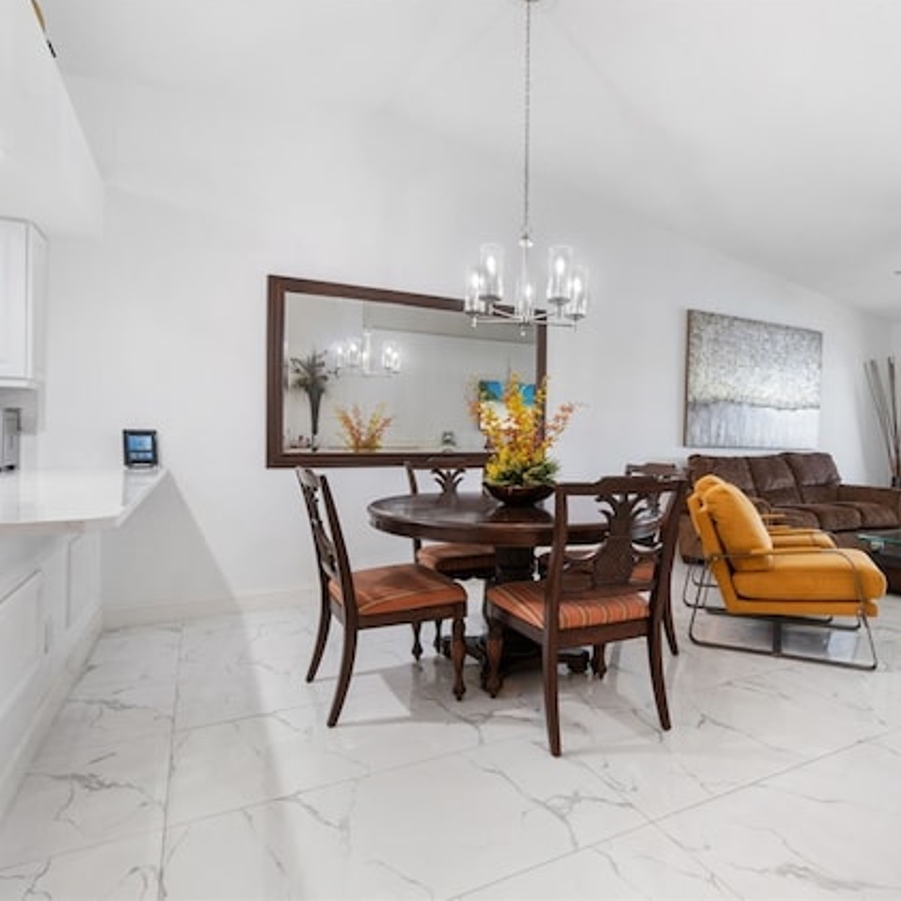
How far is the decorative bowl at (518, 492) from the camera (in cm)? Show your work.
Edge pixels: (482, 488), (554, 489)
Actual size ≈ 30.4 cm
Size in the image = √((554 − 482)² + (489 − 488)²) = 72 px
Focal length ≈ 620 px
Distance = focal length × actual size / size in the image = 620 × 30.4 / 72 = 261.8 cm
